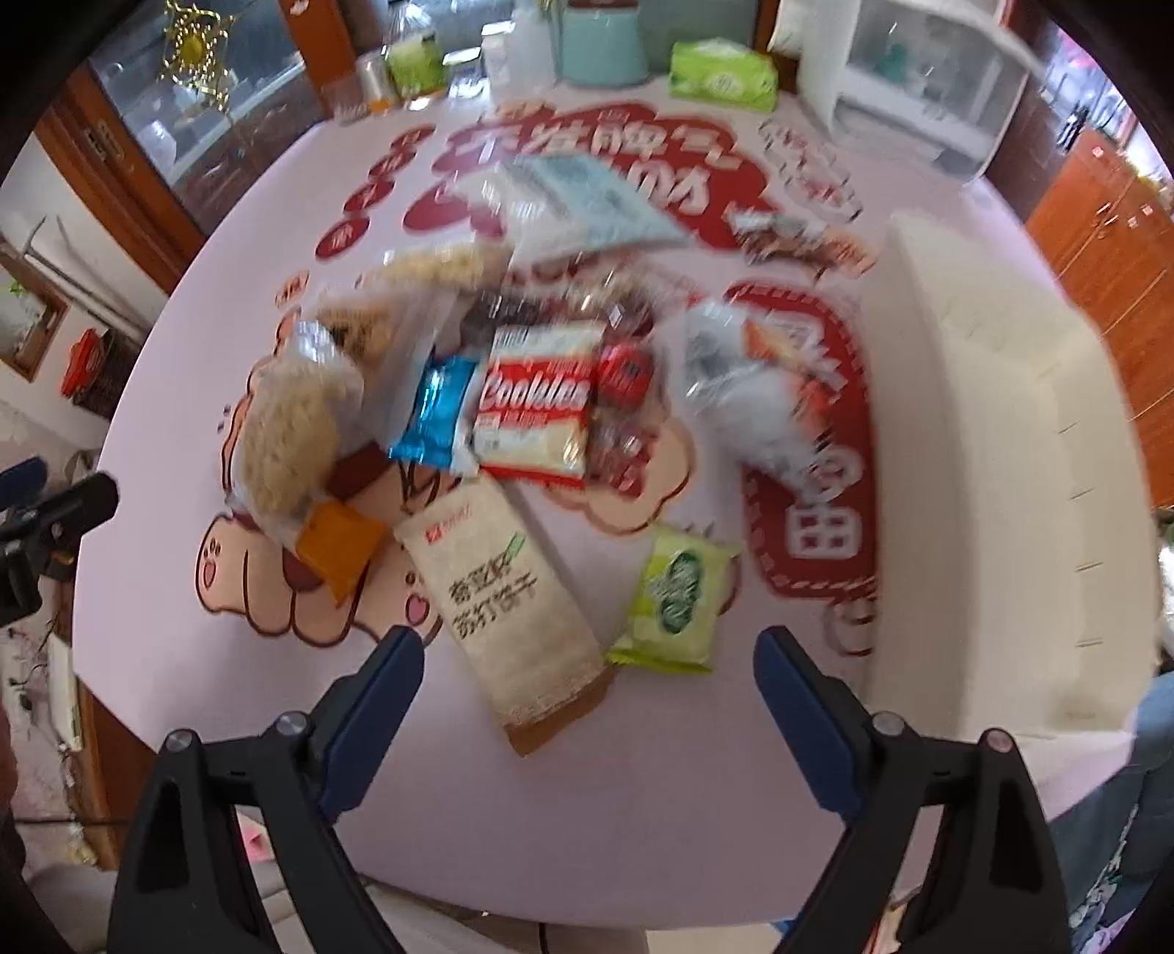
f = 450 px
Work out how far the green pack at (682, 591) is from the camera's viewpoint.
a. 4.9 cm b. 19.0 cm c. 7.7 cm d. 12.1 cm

b

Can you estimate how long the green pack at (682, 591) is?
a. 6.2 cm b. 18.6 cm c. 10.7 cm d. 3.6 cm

a

